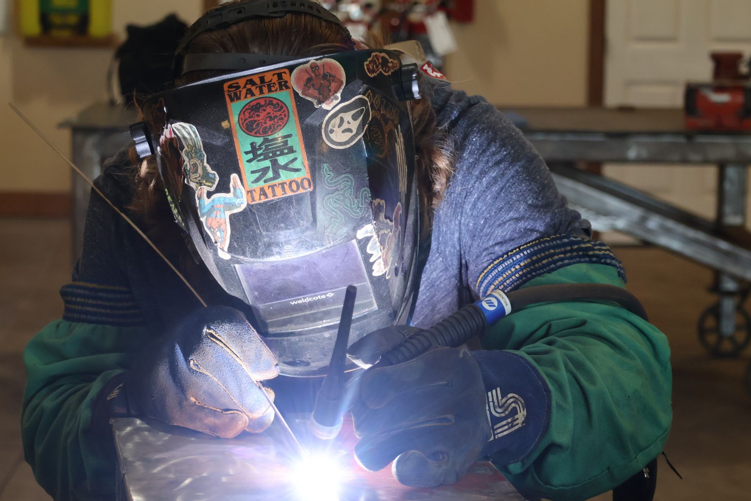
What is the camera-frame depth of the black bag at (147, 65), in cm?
449.8
